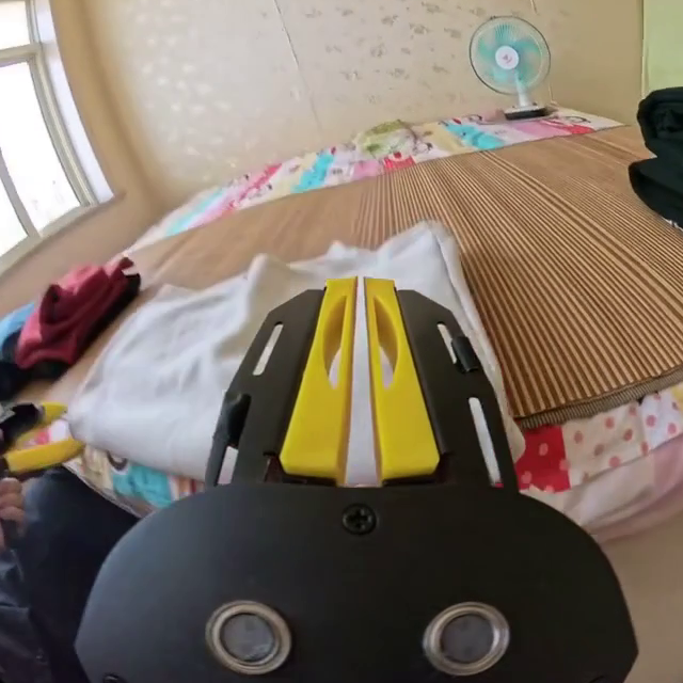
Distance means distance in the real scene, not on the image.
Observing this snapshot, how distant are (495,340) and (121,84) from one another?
2.630 metres

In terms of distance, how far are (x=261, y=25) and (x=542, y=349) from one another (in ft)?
6.661

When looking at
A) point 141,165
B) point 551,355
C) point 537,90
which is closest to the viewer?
point 551,355

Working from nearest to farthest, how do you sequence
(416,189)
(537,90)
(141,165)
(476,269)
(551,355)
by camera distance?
1. (551,355)
2. (476,269)
3. (416,189)
4. (537,90)
5. (141,165)

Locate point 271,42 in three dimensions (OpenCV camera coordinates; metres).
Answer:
(-0.433, -1.647, 1.100)

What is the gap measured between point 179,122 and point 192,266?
158.5cm

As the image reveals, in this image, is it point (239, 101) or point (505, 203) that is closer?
point (505, 203)

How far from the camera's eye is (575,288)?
0.285 m

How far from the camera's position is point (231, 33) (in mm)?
1055

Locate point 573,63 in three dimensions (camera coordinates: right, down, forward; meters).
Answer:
(1.297, -1.463, 0.831)

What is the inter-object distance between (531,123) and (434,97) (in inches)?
24.38

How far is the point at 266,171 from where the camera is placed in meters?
1.587

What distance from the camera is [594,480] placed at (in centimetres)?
17.5

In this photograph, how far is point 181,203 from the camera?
188.8cm

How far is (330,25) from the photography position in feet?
3.311

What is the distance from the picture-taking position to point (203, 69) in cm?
122.1

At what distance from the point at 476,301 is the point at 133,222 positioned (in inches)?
90.77

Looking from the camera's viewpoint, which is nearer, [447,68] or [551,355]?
[551,355]

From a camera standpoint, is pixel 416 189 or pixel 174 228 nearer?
pixel 416 189

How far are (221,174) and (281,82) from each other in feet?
2.416

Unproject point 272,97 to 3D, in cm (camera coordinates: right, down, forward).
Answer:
(-43.5, -140.9, 134.9)

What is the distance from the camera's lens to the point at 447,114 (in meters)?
1.294

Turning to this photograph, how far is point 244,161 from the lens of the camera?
5.412 feet
